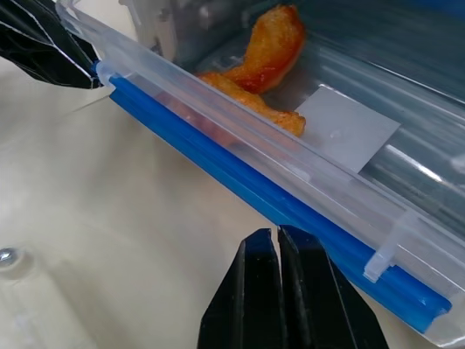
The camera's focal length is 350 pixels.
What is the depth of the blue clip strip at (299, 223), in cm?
13.5
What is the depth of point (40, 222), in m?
0.21
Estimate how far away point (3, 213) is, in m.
0.21
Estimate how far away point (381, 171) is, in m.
0.18
